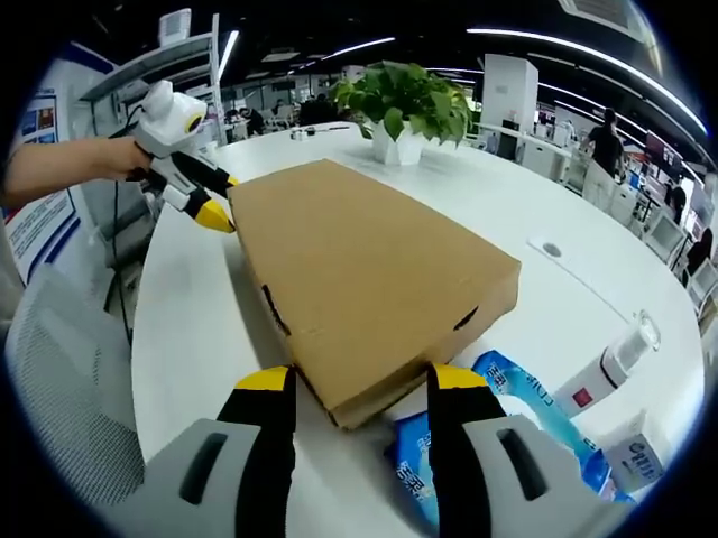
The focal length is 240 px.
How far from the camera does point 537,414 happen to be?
10.3 cm

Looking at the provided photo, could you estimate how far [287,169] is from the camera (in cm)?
28.7

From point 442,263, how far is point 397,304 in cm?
4.3

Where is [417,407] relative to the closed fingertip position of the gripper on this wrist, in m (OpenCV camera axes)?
(0.033, 0.054, 0.026)

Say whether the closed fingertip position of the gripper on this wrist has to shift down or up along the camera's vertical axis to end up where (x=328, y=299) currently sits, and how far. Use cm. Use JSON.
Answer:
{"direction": "up", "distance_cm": 3.7}

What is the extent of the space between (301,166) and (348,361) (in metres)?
0.273

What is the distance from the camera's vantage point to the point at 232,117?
4.271 metres

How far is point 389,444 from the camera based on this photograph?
13.2 centimetres

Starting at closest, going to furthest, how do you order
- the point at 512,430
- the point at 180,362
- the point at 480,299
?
the point at 512,430, the point at 480,299, the point at 180,362

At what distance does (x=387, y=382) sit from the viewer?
3.67 inches

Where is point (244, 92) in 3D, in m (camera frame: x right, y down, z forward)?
(-3.020, -4.494, 4.381)

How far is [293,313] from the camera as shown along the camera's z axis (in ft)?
0.381

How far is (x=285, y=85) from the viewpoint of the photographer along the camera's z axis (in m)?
4.703

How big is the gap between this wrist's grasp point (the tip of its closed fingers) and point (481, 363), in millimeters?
79

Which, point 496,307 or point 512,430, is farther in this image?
point 496,307

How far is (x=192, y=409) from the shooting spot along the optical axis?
139 millimetres

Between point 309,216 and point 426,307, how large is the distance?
0.123 meters

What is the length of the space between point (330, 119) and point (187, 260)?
278.4cm

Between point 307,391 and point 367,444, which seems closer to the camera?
point 367,444

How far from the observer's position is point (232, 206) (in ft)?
0.724

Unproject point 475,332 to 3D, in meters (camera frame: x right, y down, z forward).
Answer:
(0.069, 0.041, 0.127)

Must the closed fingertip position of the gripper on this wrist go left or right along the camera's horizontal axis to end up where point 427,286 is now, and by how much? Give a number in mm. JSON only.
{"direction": "right", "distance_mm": 26}

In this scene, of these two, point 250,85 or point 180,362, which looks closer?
point 180,362

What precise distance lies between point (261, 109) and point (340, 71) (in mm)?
2416

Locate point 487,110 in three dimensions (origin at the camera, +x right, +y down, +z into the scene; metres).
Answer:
(2.812, -3.418, 3.839)

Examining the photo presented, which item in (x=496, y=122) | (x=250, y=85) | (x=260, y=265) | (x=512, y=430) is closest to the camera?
(x=512, y=430)

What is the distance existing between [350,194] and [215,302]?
0.639ft
